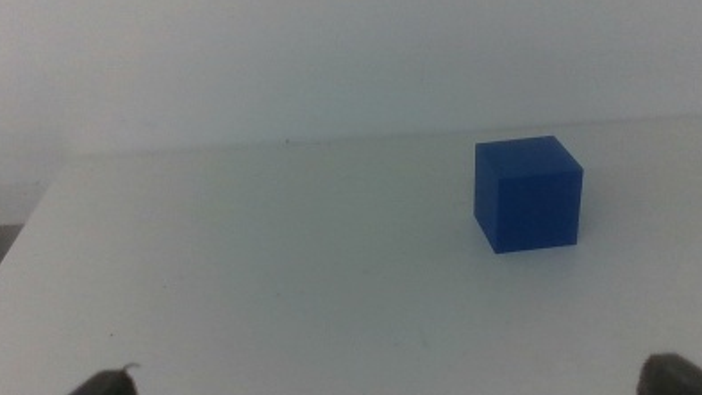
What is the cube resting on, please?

A pale, flat surface

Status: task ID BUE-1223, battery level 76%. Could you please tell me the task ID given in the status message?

The task ID is BUE-1223.

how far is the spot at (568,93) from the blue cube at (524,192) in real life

Between the blue cube at (524,192) and the spot at (568,93), the distance is 19.6 cm.

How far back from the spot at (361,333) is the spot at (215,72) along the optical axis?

Along the optical axis, the spot at (215,72) is offset behind the spot at (361,333) by 18.7 cm.

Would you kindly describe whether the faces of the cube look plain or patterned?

The faces of the cube look plain, with no visible pattern.

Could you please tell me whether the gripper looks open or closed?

The gripper looks open, with its two dark tips far apart at the bottom corners.

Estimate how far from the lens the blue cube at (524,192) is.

The distance between the lens and the blue cube at (524,192) is 45.5 cm.

